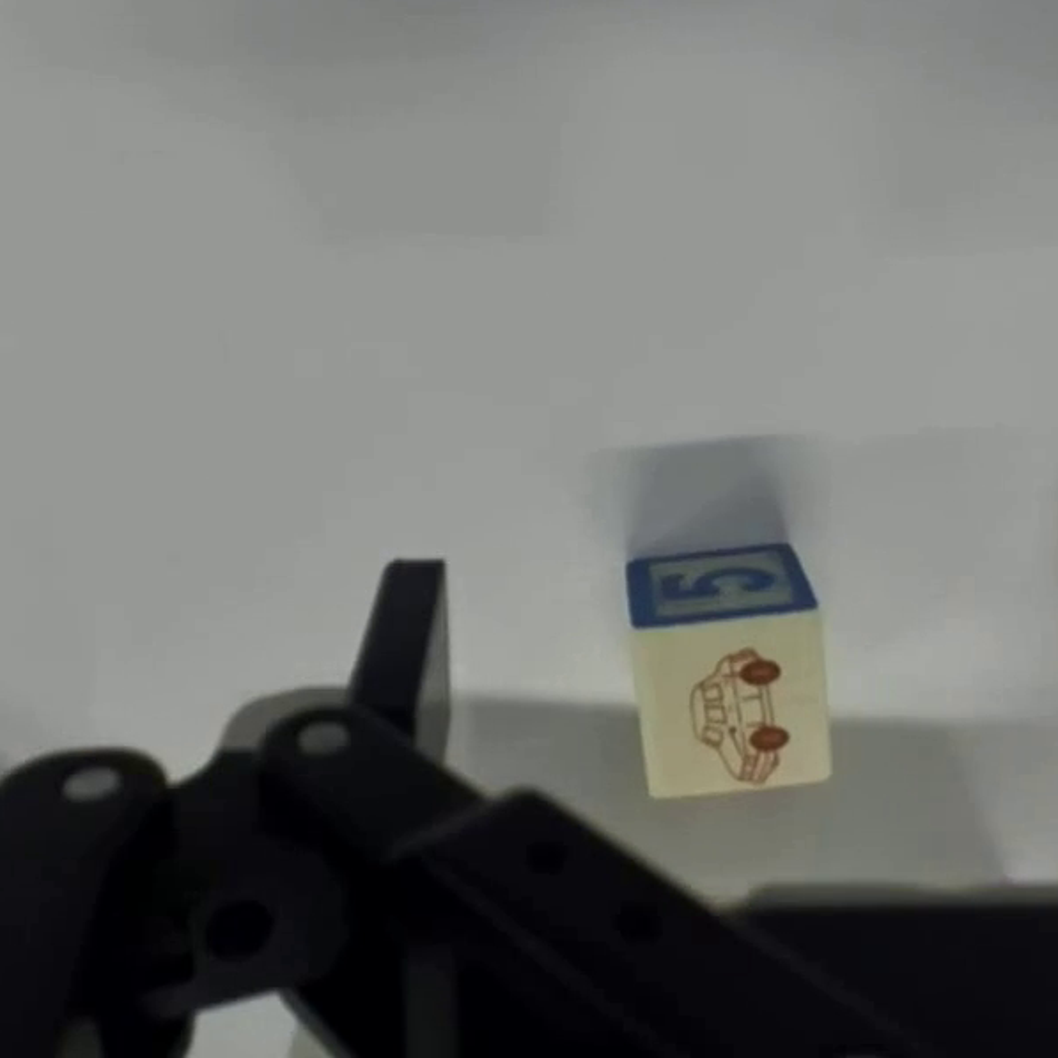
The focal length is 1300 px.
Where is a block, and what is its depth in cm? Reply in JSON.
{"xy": [727, 644], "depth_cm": 20.3}
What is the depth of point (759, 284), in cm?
21.7
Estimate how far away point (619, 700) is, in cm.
23.8
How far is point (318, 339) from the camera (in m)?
0.221
